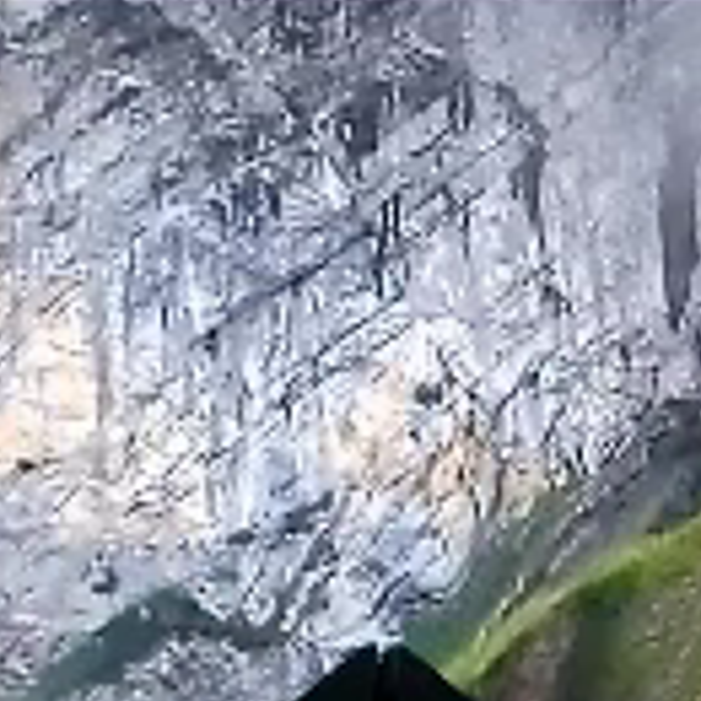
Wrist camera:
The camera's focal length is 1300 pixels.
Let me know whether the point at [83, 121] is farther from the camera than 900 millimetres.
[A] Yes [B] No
B
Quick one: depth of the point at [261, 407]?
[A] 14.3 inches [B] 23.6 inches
A
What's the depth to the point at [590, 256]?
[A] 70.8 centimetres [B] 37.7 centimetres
B
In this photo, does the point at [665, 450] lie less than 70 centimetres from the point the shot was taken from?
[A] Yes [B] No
A
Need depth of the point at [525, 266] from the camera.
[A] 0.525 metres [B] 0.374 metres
B
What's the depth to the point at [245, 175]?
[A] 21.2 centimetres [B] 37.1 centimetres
B
